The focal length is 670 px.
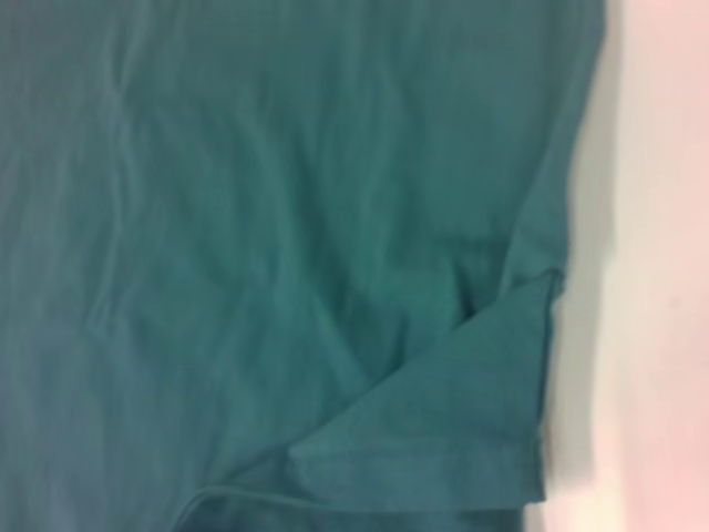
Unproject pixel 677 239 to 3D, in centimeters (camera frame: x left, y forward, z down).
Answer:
(-11.6, 24.9, -1.1)

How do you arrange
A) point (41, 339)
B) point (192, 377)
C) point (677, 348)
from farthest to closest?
point (41, 339) → point (192, 377) → point (677, 348)

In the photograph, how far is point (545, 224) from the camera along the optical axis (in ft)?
0.87

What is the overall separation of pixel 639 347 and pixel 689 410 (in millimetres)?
26

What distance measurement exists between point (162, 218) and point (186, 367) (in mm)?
82

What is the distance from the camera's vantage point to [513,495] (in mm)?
246

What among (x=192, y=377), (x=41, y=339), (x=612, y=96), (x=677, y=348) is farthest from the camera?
(x=41, y=339)

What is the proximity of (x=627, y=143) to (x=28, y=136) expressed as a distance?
339mm

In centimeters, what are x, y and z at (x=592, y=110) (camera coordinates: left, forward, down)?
(-9.4, 27.6, -6.5)

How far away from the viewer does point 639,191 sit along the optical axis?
0.852 ft

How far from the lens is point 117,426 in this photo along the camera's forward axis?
32.5 cm

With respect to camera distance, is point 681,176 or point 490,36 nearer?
point 681,176

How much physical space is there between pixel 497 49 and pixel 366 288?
122 mm

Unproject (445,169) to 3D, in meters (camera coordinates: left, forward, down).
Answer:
(-0.037, 0.294, -0.044)

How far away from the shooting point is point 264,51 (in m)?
0.35

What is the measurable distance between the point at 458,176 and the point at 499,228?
3.2 centimetres

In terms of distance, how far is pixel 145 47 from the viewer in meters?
0.39

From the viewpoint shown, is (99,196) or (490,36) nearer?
(490,36)

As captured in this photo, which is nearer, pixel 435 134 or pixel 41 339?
pixel 435 134

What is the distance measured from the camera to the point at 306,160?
32.4cm

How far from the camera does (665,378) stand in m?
0.24

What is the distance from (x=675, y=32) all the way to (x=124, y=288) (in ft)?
0.91

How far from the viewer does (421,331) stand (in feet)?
0.91
